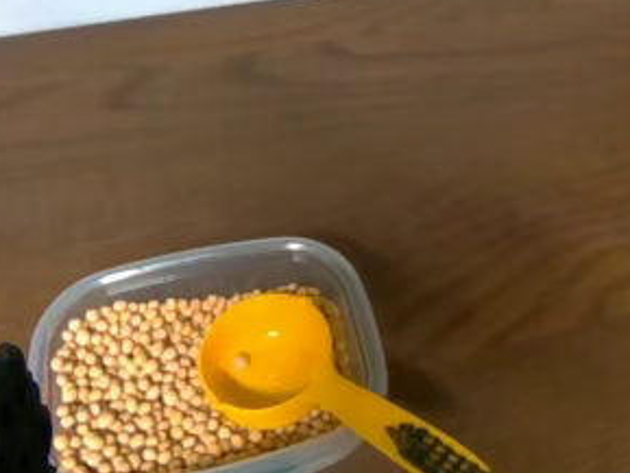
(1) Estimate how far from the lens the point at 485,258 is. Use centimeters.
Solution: Estimated at 45.0 cm.
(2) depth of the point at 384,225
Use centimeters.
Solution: Somewhere near 46.7 cm.
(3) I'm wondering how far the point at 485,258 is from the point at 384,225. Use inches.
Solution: roughly 2.7 in
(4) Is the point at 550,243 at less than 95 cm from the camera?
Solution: Yes.
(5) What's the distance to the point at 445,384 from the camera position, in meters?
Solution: Approximately 0.403 m.
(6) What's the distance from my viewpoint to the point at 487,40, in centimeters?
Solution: 56.8 cm or so.
